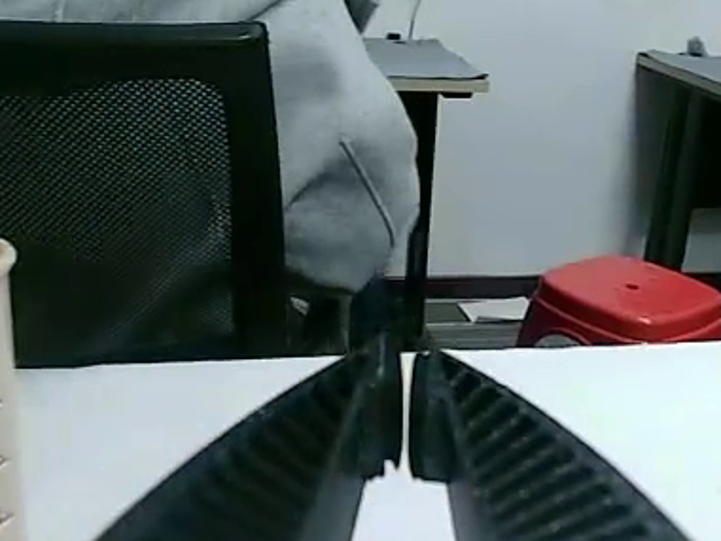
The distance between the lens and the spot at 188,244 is 546 millimeters.
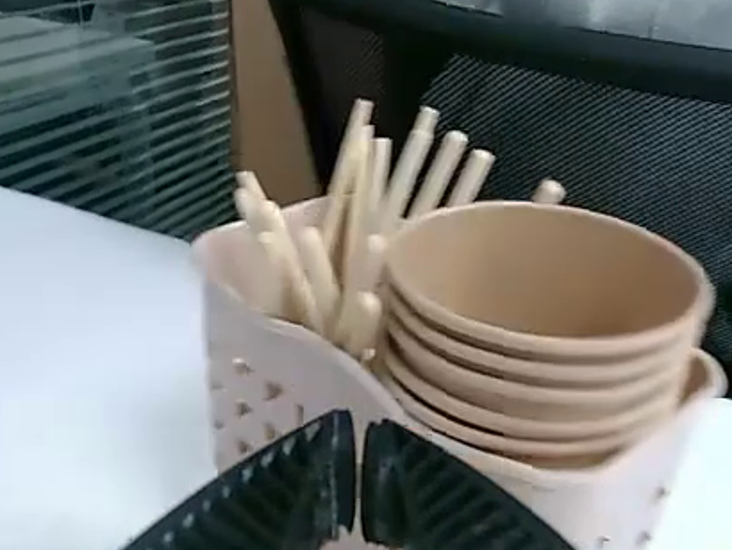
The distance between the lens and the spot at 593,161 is 502 millimeters.
